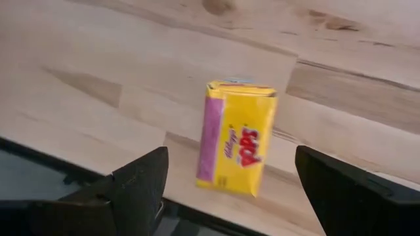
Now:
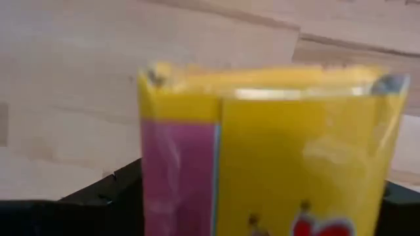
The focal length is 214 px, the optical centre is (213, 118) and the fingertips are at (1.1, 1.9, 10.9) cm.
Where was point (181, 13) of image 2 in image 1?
[226, 42]
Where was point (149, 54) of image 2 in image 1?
[203, 64]
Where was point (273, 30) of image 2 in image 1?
[281, 55]
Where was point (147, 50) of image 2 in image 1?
[202, 62]
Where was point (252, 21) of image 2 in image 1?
[268, 49]
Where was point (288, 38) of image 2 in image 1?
[289, 61]
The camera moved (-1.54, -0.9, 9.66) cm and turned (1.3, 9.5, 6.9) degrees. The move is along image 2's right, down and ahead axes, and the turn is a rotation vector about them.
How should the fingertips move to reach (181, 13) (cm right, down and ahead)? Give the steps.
In image 1: (226, 42)
Lens distortion: small
Corrected for the turn = (226, 42) rotated by (-1.3, -9.5, -6.9) degrees = (182, 48)
Parallax in y = 48 - 13 = 35 px
Pixels from centre = 48 - 118 = -70 px
Depth = (focal length * move down - pixels from centre * move ahead) / parallax = (214 * (-0.9) - (-70) * 9.66) / 35 = (-192.6 - (-676.2)) / 35 = 483.6 / 35 = 13.8 cm
Right of the camera = (x - centre x) * depth / focal length = (181 - 213) * 13.8 / 214 = -2.1 cm
Down from the camera = (y - centre y) * depth / focal length = (13 - 118) * 13.8 / 214 = -6.8 cm
Offset = (right, down, depth) - fingertips = (-2.1, -6.8, 13.8) - (1.1, 1.9, 10.9) = (-3.2, -8.7, 2.9) cm
Would the fingertips close on that exact spot? no
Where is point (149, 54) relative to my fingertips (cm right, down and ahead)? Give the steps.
In image 1: (203, 64)
Lens distortion: small
Corrected for the turn = (203, 64) rotated by (-1.3, -9.5, -6.9) degrees = (161, 72)
Parallax in y = 72 - 54 = 18 px
Pixels from centre = 72 - 118 = -46 px
Depth = (focal length * move down - pixels from centre * move ahead) / parallax = (214 * (-0.9) - (-46) * 9.66) / 18 = (-192.6 - (-444.36)) / 18 = 251.76 / 18 = 14.0 cm
Right of the camera = (x - centre x) * depth / focal length = (149 - 213) * 14.0 / 214 = -4.2 cm
Down from the camera = (y - centre y) * depth / focal length = (54 - 118) * 14.0 / 214 = -4.2 cm
Offset = (right, down, depth) - fingertips = (-4.2, -4.2, 14.0) - (1.1, 1.9, 10.9) = (-5.3, -6.1, 3.1) cm
Would the fingertips close on that exact spot? no
